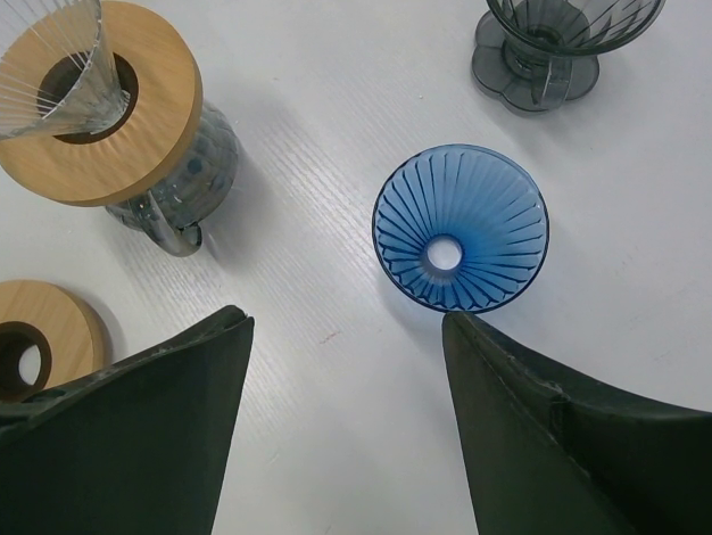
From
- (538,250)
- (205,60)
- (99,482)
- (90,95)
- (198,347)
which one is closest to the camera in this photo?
(99,482)

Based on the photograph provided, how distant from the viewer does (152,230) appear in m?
0.26

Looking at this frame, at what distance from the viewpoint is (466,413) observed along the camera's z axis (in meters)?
0.12

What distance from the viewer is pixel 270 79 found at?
351 millimetres

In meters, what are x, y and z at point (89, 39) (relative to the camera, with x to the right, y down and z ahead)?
(-0.146, -0.125, 0.239)

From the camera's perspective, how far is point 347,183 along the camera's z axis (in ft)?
1.09

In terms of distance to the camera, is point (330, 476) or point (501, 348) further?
point (330, 476)

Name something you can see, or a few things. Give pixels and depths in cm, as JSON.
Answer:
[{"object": "blue dripper", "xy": [460, 228], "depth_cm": 30.2}]

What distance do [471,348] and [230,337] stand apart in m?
0.07

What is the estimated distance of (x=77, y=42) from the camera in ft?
0.79

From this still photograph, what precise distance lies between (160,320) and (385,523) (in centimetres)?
20.8

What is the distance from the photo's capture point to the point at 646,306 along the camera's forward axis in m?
0.30

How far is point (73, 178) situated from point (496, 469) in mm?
241

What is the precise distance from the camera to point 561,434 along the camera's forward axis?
0.07 meters

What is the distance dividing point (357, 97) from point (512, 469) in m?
0.31

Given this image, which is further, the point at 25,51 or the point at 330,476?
the point at 330,476

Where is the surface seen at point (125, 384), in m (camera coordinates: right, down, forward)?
(-0.041, 0.021, 0.080)

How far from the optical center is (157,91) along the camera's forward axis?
0.774 ft
